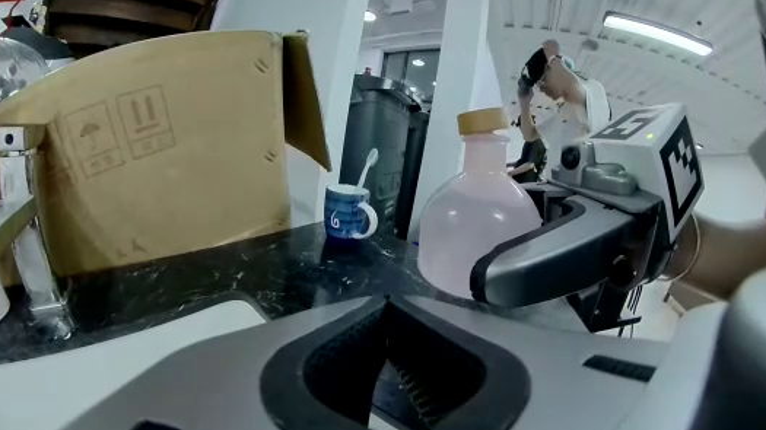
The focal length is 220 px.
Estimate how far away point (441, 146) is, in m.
1.332
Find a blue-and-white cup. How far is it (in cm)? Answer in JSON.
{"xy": [349, 216], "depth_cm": 34.9}
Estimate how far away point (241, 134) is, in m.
0.248
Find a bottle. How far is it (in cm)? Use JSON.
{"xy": [482, 207], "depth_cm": 11.4}
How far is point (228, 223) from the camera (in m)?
0.282
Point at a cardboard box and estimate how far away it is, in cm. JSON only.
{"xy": [184, 180], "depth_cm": 21.1}
